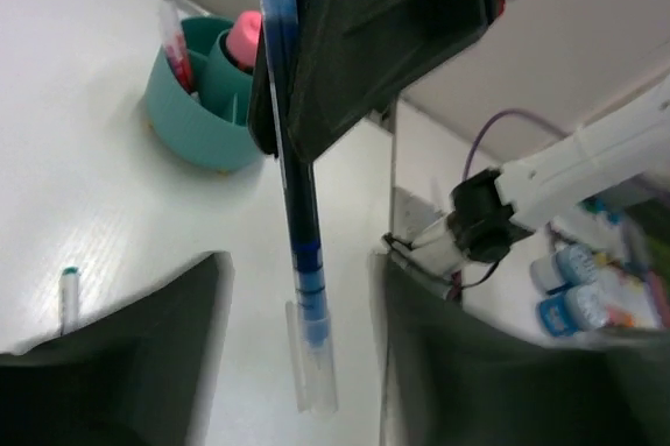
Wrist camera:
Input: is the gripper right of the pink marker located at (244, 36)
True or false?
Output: true
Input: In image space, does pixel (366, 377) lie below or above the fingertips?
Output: below
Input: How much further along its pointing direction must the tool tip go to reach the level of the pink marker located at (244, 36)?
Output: ~29.8 cm
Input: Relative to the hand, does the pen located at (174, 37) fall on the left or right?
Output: left
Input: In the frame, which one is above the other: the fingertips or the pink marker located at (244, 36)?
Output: the pink marker located at (244, 36)
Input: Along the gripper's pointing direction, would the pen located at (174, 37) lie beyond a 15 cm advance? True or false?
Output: true
